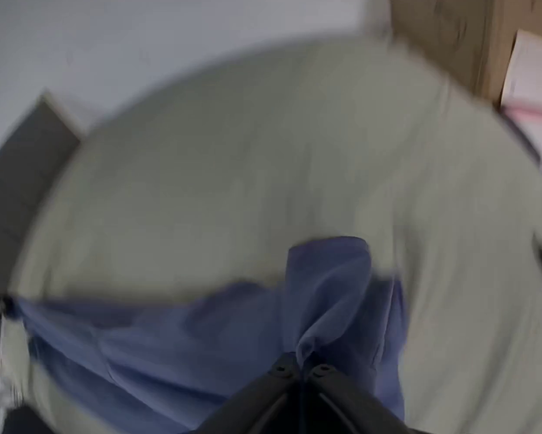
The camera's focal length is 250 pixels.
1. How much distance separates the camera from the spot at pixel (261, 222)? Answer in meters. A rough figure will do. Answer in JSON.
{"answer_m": 0.29}
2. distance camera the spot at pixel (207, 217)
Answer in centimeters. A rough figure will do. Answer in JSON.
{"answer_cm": 32}
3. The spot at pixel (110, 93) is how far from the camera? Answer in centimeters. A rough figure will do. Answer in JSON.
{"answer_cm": 96}
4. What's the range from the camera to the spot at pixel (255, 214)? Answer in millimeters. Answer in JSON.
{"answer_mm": 298}
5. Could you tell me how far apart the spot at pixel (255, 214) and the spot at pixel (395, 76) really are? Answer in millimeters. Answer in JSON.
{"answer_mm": 401}
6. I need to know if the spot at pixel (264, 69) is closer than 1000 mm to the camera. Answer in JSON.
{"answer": true}
